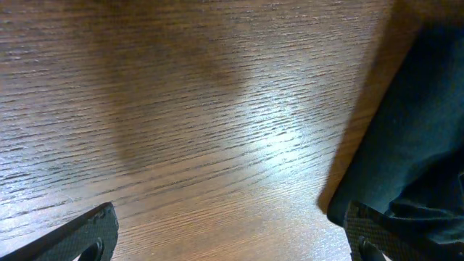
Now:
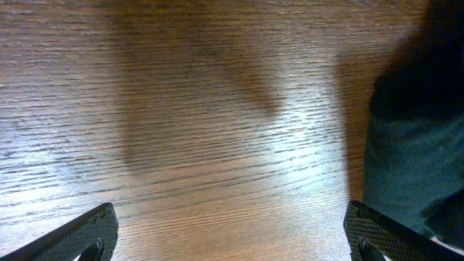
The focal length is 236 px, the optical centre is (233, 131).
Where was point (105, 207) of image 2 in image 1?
on the gripper
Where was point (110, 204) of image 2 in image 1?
on the gripper
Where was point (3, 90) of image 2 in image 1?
out of view
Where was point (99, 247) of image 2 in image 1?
on the gripper
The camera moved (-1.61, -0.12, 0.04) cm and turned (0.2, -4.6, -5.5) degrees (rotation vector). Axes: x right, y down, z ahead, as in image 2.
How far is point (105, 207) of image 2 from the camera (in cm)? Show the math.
Same point in image 1: it moves with the camera, so can't triangulate
Depth ≈ 8.8 cm
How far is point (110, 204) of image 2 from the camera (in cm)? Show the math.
Same point in image 1: it moves with the camera, so can't triangulate
Depth ≈ 9.1 cm
